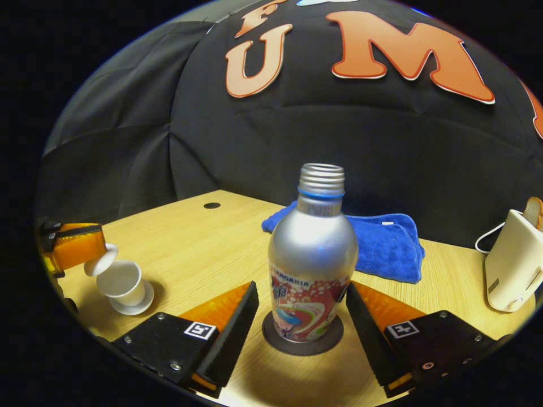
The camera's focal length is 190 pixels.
<question>Find the distance between the surface at column 392, row 251 and the camera. Give it in cm. A rough figure will do.</question>
<answer>Approximately 25 cm.</answer>
<question>I'd like the distance from the camera to the surface at column 326, row 282. Give it in cm. A rough figure will do.</question>
<answer>9 cm.</answer>
<question>What's the range from the camera to the surface at column 268, row 305 in cm? A rough figure will do.</question>
<answer>Roughly 20 cm from the viewpoint.</answer>
